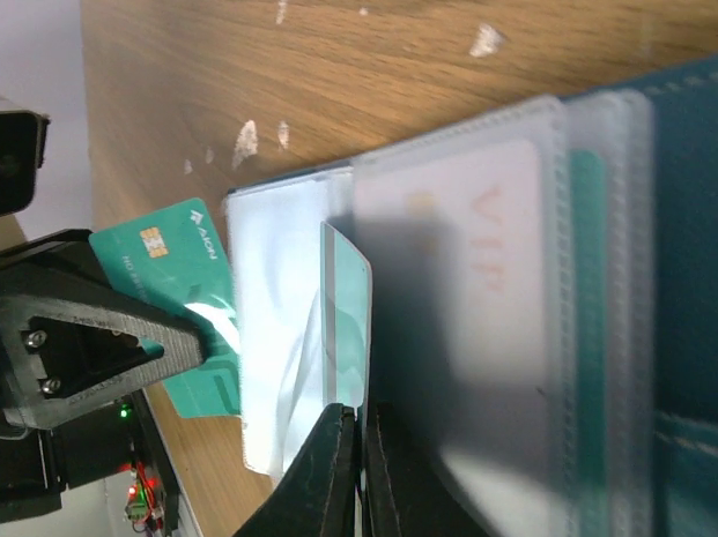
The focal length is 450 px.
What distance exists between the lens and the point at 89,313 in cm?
16.5

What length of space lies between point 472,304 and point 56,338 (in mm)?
172

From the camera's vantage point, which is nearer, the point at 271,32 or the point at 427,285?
the point at 427,285

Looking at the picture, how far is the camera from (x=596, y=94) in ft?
0.228

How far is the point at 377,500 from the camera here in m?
0.061

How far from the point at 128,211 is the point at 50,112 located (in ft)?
0.801

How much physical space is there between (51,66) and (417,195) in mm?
565

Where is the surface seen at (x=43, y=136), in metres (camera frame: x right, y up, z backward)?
(-0.127, 0.053, -0.181)

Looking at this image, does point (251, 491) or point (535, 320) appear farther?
point (251, 491)

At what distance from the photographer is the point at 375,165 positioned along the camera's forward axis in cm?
9.4

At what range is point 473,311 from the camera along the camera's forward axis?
0.244 feet

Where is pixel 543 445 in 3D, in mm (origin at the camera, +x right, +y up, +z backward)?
(27, -26, -66)

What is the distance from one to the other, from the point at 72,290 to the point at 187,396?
0.061m

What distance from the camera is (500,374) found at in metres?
0.071

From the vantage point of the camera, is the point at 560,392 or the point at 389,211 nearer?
the point at 560,392

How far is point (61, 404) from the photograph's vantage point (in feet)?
0.578

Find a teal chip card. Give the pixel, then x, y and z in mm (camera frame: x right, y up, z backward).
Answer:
(161, 253), at (-73, 6, -167)

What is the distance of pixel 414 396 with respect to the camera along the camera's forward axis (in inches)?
3.55
